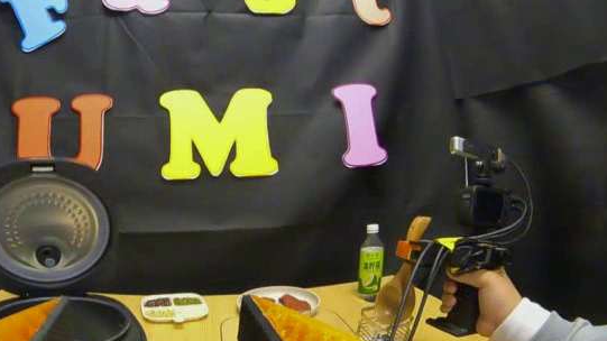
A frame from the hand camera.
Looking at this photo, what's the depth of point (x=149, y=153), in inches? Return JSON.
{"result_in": 35.3}
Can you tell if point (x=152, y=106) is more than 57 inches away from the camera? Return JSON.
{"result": false}
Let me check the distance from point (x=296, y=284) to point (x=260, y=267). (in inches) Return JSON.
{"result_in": 5.0}
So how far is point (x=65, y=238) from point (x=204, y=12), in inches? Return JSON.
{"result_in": 33.6}
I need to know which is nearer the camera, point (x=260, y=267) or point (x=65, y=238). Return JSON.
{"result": "point (x=65, y=238)"}
